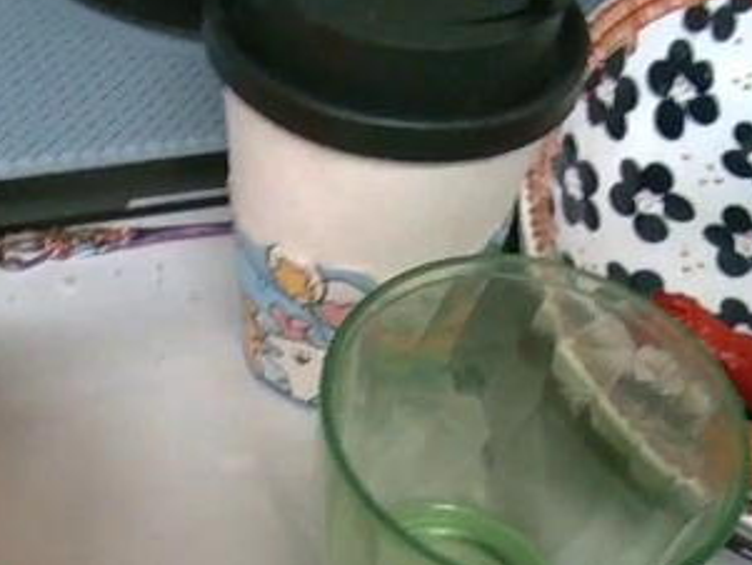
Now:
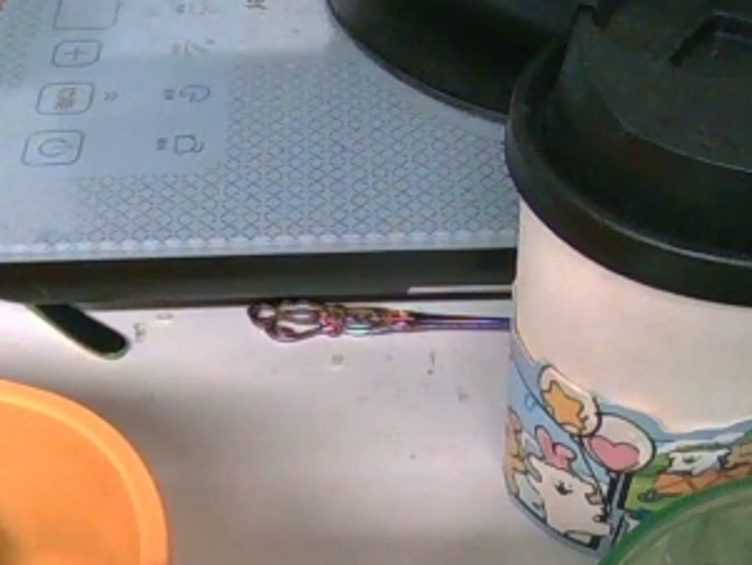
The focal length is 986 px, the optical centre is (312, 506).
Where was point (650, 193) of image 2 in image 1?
[338, 74]
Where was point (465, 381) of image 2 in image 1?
[195, 284]
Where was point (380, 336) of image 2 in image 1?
[107, 254]
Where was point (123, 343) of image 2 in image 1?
out of view
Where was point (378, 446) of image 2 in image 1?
[126, 353]
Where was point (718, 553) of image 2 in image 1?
[440, 378]
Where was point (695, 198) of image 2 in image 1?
[375, 74]
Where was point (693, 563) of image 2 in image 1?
[422, 390]
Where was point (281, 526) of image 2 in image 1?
[50, 440]
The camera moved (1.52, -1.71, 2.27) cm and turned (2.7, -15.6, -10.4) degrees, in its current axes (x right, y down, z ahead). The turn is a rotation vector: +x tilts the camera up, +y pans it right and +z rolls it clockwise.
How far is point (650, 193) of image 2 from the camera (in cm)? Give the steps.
Same point in image 1: (338, 74)
Lens distortion: small
Without the rotation = (338, 74) rotated by (-2.7, 15.6, 10.4) degrees = (689, 143)
Disparity in y = 143 - 193 = -50 px
Pixels from centre = 143 - 506 = -363 px
Depth = (focal length * move down - pixels from centre * move ahead) / disparity = (986 * (-1.71) - (-363) * 2.27) / (-50) = (-1686.06 - (-824.01)) / (-50) = -862.05 / (-50) = 17.2 cm
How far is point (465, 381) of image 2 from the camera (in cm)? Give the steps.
Same point in image 1: (195, 284)
Lens distortion: small
Without the rotation = (195, 284) rotated by (-2.7, 15.6, 10.4) degrees = (502, 337)
Disparity in y = 337 - 381 = -44 px
Pixels from centre = 337 - 506 = -169 px
Depth = (focal length * move down - pixels from centre * move ahead) / disparity = (986 * (-1.71) - (-169) * 2.27) / (-44) = (-1686.06 - (-383.63)) / (-44) = -1302.43 / (-44) = 29.6 cm
